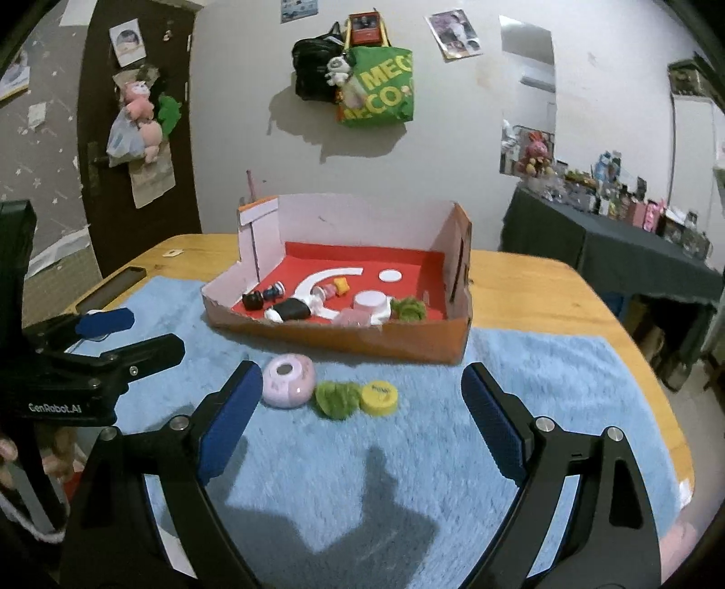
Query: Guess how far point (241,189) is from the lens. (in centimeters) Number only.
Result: 145.2
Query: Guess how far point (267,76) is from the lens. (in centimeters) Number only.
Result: 110.0
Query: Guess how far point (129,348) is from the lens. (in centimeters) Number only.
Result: 10.7
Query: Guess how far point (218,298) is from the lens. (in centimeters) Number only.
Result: 30.4
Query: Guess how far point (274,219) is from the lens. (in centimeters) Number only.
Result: 42.1
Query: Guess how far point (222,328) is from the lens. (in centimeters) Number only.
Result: 29.4
